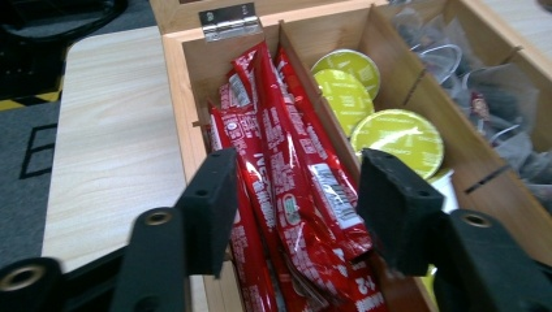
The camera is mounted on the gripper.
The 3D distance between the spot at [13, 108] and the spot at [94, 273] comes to 1.34 metres.
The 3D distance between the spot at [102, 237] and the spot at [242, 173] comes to 0.12 metres.
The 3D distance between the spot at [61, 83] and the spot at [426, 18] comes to 1.29 metres.
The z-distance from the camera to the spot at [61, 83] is 1.08 metres.
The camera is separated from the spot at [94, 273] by 0.06 metres.
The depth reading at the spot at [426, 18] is 0.22 metres.
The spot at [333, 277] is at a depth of 0.10 metres.
